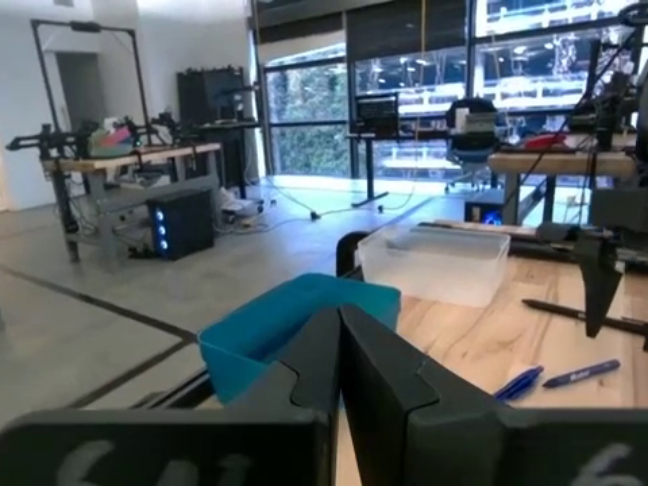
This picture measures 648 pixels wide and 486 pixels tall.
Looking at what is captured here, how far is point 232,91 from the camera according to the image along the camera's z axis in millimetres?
4262

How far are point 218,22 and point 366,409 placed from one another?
211.90 inches

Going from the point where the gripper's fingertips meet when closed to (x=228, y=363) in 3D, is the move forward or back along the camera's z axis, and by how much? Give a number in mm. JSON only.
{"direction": "forward", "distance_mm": 246}

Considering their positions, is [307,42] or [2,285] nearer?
[2,285]

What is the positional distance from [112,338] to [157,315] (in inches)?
11.01

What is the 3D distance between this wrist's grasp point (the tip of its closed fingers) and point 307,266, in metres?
2.822

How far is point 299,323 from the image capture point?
1.667ft

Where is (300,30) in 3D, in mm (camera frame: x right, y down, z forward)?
(-265, -2307, 4741)

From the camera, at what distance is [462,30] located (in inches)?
158.45

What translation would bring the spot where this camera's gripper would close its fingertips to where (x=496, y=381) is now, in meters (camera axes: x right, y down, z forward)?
(0.156, 0.108, 0.303)

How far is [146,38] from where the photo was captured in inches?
167.09

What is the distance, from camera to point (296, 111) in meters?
5.036

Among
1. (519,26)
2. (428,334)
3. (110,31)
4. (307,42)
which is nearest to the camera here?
(428,334)

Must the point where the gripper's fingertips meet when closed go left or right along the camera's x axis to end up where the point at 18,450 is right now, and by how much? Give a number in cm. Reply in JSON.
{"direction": "left", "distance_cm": 2.8}

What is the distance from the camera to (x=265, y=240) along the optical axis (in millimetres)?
3561

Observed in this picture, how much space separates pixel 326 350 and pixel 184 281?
288.5 cm

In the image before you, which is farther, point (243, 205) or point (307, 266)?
point (243, 205)

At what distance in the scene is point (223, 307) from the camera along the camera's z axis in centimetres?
239.5

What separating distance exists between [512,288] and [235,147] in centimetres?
401.2

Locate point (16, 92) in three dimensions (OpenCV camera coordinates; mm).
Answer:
(-3120, -1530, 4211)

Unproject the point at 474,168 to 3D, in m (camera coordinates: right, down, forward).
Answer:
(1.303, -0.653, 3.909)

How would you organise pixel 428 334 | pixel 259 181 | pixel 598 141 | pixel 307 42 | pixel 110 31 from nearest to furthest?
pixel 428 334
pixel 598 141
pixel 110 31
pixel 307 42
pixel 259 181

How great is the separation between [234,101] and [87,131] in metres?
1.821

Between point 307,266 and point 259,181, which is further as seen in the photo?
point 259,181

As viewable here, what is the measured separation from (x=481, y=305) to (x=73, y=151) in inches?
120.02

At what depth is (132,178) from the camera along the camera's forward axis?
10.971 ft

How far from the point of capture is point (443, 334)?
19.65 inches
